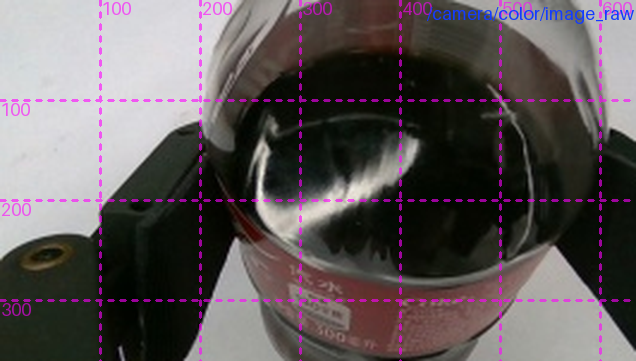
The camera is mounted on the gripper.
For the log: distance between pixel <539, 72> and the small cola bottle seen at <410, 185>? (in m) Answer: 0.024
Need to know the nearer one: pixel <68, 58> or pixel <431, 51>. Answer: pixel <431, 51>
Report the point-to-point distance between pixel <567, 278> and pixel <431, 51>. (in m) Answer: 0.184
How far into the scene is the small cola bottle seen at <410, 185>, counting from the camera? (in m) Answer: 0.072
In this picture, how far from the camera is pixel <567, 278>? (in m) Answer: 0.217
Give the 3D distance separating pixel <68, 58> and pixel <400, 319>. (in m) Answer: 0.275
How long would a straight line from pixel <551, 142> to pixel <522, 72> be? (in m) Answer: 0.012
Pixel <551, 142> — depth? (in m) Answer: 0.074
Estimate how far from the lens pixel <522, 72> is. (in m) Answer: 0.070
